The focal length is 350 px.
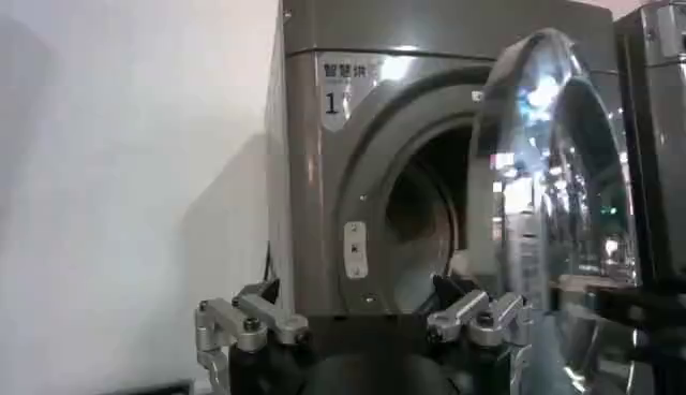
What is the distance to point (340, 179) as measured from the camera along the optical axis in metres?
0.533

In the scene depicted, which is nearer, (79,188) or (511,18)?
(511,18)

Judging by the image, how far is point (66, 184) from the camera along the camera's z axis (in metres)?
1.137

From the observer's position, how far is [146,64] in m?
1.230

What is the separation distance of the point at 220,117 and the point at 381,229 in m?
0.942

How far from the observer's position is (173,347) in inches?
46.28

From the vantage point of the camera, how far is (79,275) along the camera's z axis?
1.123 metres

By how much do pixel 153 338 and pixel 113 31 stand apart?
3.458 ft

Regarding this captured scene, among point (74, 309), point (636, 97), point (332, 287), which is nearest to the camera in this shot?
point (332, 287)

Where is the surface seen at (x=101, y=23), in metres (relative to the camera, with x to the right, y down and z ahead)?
(-0.823, -0.600, 1.206)

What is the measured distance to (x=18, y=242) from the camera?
1.087 metres

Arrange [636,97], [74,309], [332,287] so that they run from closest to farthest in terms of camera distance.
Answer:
[332,287], [636,97], [74,309]

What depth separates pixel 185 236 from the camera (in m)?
1.216

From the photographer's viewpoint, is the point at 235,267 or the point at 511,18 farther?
the point at 235,267

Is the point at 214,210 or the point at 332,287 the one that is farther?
the point at 214,210

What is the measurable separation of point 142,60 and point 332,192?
1.086m

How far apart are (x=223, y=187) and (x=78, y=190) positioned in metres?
0.451

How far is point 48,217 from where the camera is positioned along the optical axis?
111.6 cm

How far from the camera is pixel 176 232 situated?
1209mm

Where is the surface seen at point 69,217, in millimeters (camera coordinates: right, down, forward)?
(-876, 63, 1130)

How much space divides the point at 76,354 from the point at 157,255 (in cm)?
37.4

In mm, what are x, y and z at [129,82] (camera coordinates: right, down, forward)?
(-731, -399, 1212)

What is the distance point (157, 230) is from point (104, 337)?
1.217ft
